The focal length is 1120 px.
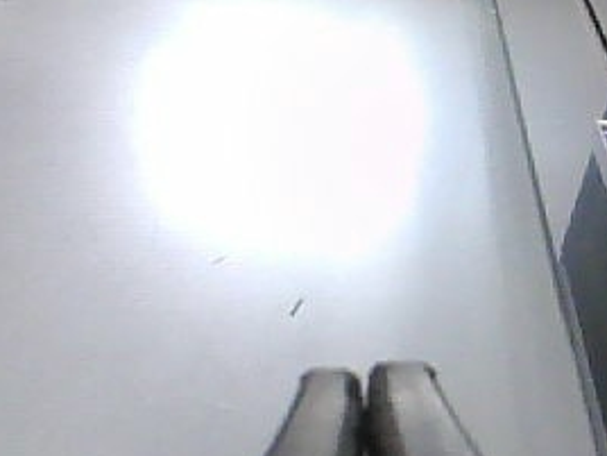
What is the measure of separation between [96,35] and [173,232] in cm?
76.7

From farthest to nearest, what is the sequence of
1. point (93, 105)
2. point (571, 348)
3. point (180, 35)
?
point (180, 35)
point (93, 105)
point (571, 348)

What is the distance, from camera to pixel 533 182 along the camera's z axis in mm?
2165

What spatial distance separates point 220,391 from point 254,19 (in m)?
1.325

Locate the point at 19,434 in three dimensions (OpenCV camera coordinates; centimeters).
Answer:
(-34.6, 25.0, 142.3)

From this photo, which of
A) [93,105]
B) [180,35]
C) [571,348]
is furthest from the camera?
[180,35]

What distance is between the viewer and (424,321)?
174.2cm

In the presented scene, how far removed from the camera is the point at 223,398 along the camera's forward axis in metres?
1.534

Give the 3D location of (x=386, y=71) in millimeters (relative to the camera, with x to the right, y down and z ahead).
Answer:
(186, -354, 2514)

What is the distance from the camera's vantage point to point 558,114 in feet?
6.363

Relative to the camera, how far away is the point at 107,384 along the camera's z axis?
152.2 cm

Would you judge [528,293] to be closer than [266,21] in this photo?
Yes

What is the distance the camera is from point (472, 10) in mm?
2936

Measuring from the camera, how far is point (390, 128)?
2283mm

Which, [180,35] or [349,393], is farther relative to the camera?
[180,35]

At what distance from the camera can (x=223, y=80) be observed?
92.44 inches

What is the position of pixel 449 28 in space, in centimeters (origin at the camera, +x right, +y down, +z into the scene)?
(36.9, -50.5, 279.8)

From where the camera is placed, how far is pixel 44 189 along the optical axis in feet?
6.205

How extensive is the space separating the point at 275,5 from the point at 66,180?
1004 millimetres

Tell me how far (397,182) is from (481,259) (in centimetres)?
26.0

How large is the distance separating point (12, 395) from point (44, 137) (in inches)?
26.48

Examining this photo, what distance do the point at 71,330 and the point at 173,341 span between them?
0.141m
